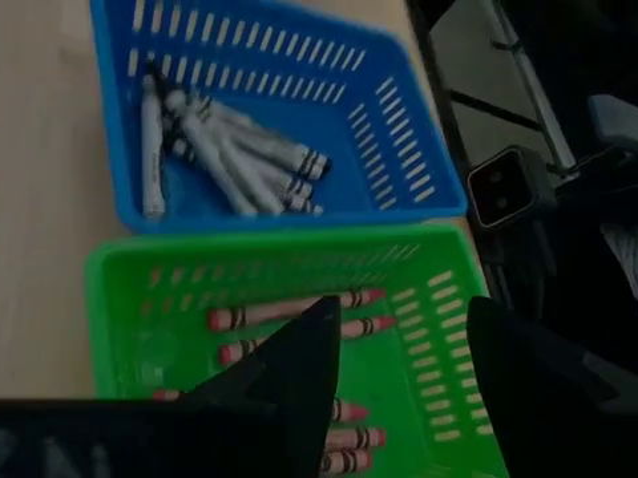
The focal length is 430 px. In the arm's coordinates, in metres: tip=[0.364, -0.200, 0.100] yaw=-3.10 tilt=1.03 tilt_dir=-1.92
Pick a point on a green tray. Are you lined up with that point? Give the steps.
Green tray: at (431, 339)
Spot straight below the gripper: (268, 394)
Offset right in the picture ~ 0.073 m
Offset up in the picture ~ 0.032 m
Picture right, in the arm's axes = (cos(yaw), sin(yaw)) = (cos(-3.10), sin(-3.10)) = (-0.999, -0.042)
Picture up, in the arm's axes = (-sin(yaw), cos(yaw)) = (0.042, -0.999)
Move = offset right * picture right + offset up * picture up = 0.073 * (-0.999, -0.042) + 0.032 * (0.042, -0.999) = (-0.072, -0.035) m
New position = tip + move = (0.364, -0.200) + (-0.072, -0.035) = (0.292, -0.235) m
Length of the move = sqrt((-0.072)**2 + (-0.035)**2) = 0.080 m
Lined up (within 0.02 m)? 0.080 >= 0.02, so no
